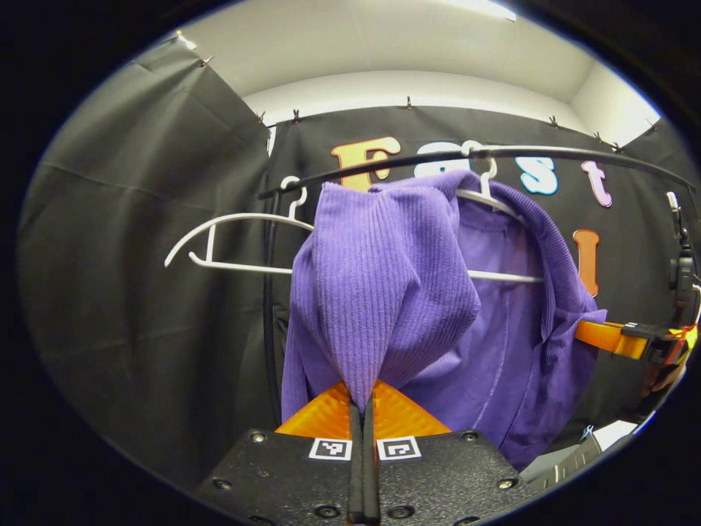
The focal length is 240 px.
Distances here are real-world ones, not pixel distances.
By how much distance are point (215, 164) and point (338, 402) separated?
80.9cm

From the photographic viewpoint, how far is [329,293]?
12.1 centimetres

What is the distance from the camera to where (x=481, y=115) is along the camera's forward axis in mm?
721

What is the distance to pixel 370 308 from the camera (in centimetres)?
11.7

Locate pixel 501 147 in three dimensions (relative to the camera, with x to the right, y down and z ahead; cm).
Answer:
(18.5, -16.6, 21.3)

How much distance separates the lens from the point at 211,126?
54.8 centimetres

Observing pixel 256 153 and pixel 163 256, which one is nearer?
pixel 163 256

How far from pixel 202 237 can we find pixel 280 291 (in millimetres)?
386

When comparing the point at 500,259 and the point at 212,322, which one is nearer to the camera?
the point at 500,259

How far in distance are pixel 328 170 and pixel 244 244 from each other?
0.448 m

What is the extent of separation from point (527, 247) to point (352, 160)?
2.506ft

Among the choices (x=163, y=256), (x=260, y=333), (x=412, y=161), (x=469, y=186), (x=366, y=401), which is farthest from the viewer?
(x=260, y=333)

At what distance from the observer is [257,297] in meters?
0.804

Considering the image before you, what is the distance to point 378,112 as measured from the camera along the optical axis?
842mm

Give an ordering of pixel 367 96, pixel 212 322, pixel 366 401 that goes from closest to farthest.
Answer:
pixel 366 401
pixel 212 322
pixel 367 96

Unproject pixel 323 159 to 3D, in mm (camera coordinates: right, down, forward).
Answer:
(-117, -480, 868)

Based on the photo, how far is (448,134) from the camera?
735 millimetres

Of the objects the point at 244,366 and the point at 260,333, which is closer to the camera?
the point at 244,366

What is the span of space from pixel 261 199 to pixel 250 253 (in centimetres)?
42.3

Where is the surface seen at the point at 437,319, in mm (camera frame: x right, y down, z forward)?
(50, 37, 125)

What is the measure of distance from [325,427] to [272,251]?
355 mm

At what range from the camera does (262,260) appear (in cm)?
85.8

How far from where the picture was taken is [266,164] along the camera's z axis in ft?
3.073
